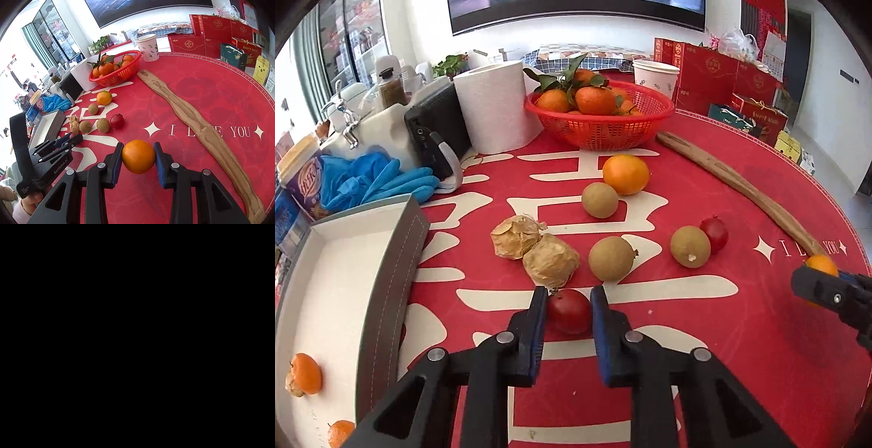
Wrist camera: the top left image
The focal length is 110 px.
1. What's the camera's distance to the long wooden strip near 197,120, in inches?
5.3 in
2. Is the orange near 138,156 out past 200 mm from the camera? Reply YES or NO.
NO
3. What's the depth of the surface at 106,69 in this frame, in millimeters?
247 mm
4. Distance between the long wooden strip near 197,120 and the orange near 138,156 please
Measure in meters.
0.099 m
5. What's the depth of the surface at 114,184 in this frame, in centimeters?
6.6 cm
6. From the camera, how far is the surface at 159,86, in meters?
0.205 m
